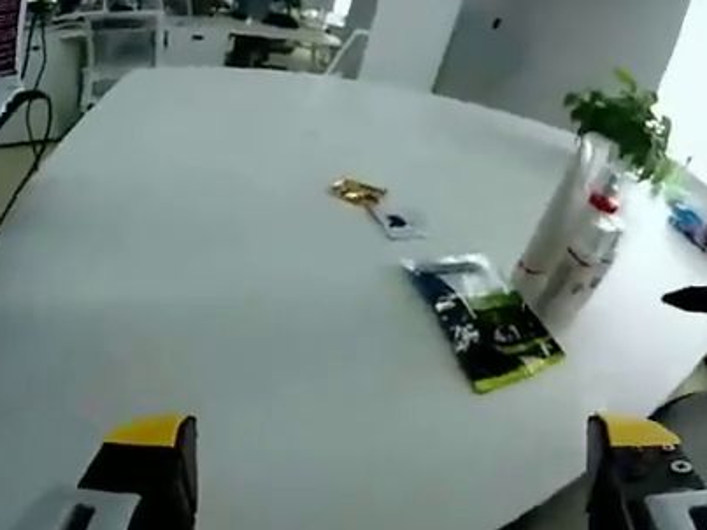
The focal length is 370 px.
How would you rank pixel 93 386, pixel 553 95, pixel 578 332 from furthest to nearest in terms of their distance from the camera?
pixel 553 95 → pixel 578 332 → pixel 93 386

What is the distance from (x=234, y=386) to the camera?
0.235m

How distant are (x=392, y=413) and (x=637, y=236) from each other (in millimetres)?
715

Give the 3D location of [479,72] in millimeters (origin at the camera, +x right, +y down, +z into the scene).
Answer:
(1176, -1843, 3064)

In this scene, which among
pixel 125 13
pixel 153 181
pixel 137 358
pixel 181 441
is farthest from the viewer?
pixel 125 13

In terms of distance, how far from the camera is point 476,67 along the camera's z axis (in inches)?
121.46

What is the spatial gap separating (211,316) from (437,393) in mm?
183

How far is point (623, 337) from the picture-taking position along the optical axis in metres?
0.346

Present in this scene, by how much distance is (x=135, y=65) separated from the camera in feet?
4.699

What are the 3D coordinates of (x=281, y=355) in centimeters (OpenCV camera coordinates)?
(-5.4, 6.6, 26.4)

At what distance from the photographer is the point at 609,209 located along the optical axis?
0.318m

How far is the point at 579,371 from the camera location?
296mm

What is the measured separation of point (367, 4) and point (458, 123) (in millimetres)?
2260

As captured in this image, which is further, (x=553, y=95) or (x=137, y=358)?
(x=553, y=95)

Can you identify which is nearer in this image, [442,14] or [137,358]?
[137,358]

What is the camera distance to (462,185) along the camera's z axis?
1.891 feet

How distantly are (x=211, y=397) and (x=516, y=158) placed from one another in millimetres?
822

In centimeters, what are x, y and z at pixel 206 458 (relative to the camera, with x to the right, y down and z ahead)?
(-9.2, 11.7, 19.0)

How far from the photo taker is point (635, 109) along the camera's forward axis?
2.492 feet

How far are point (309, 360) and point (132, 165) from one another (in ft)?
1.227

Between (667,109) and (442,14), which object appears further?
(442,14)

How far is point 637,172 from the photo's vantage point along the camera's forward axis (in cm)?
84.6

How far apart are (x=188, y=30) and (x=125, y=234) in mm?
2165
